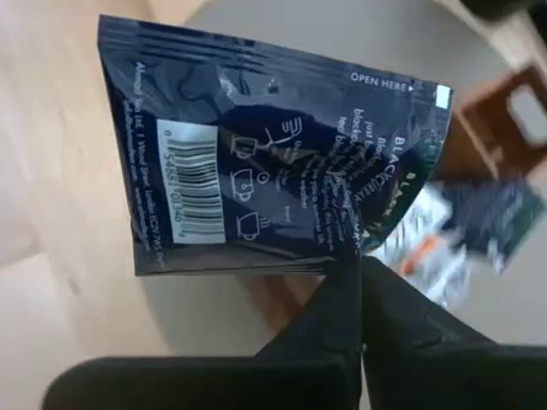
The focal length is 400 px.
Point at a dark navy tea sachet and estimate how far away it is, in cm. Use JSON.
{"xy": [280, 139], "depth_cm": 9.1}
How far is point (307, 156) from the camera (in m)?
0.09
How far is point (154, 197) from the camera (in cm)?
9.2
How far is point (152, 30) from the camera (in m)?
0.08
